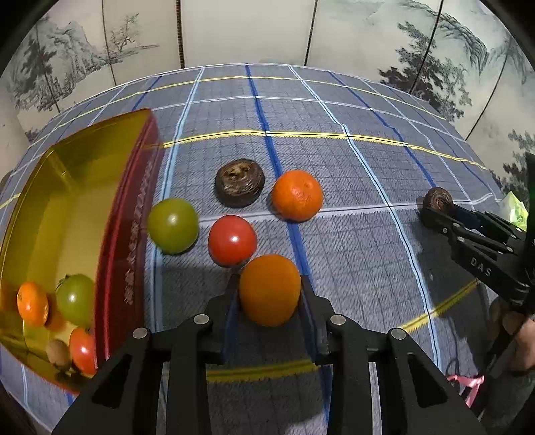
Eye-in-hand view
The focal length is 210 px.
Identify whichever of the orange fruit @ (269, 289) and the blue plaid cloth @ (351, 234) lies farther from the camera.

the blue plaid cloth

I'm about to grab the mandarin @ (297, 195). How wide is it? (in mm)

37 mm

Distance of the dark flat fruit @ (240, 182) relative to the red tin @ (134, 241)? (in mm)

86 mm

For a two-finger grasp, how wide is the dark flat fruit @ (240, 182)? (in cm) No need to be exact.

4 cm

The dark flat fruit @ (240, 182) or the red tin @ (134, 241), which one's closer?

the red tin

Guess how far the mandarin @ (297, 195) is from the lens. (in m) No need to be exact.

0.14 m

